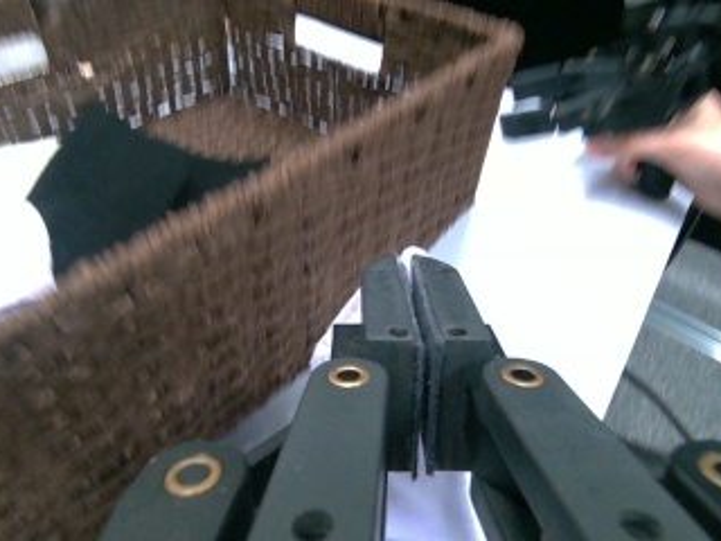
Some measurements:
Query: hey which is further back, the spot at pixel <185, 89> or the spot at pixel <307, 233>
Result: the spot at pixel <185, 89>
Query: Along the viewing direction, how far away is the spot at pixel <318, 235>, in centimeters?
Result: 19.9 centimeters
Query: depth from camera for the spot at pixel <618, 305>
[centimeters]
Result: 31.6 centimeters
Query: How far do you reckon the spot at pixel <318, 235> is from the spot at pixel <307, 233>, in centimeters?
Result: 0.9 centimeters
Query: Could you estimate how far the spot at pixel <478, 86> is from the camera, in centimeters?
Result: 26.6 centimeters
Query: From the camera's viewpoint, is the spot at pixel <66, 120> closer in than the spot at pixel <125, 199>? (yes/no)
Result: no
